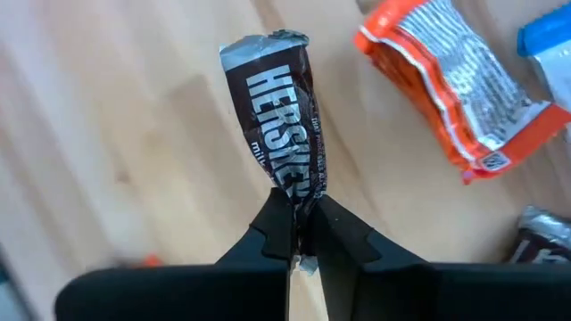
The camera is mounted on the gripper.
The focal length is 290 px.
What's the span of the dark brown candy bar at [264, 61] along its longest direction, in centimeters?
4.9 cm
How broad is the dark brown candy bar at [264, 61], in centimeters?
2.5 cm
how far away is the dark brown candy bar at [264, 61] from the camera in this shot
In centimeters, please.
8.7 cm
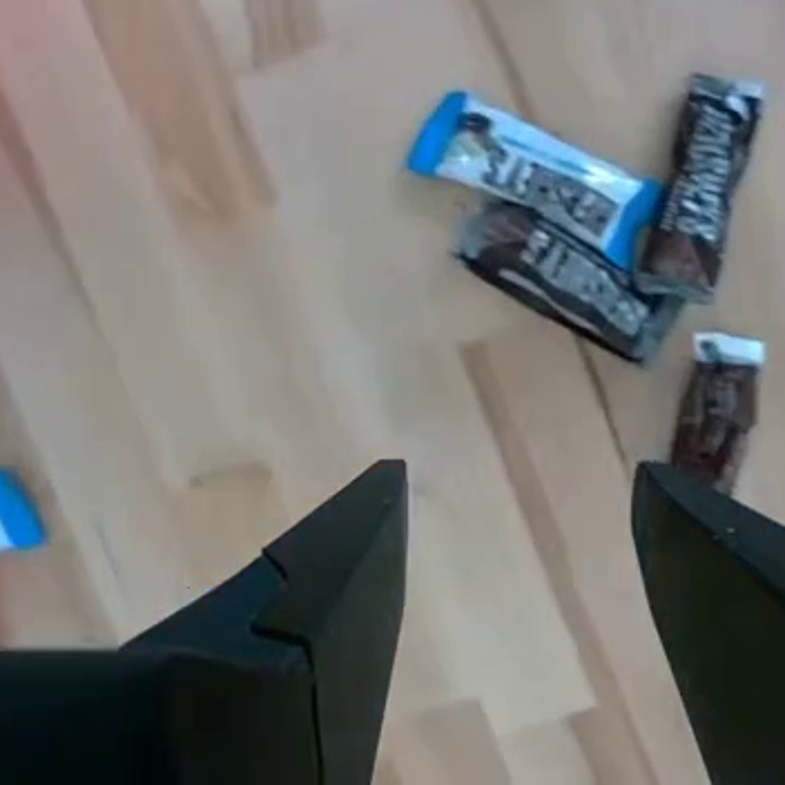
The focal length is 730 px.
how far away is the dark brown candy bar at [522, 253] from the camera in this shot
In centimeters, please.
26.7 cm
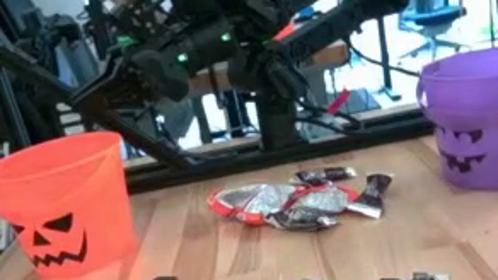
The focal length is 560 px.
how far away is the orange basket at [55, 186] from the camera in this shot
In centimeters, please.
51.9 cm
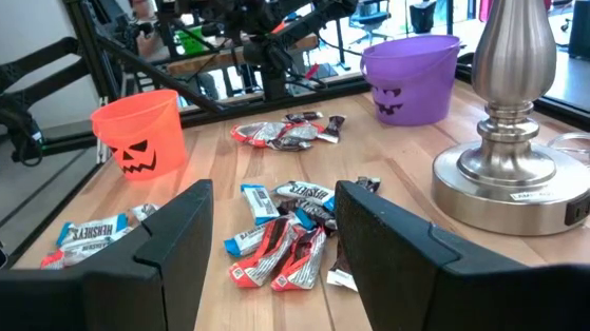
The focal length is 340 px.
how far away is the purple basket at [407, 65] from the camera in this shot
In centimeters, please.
49.1 cm
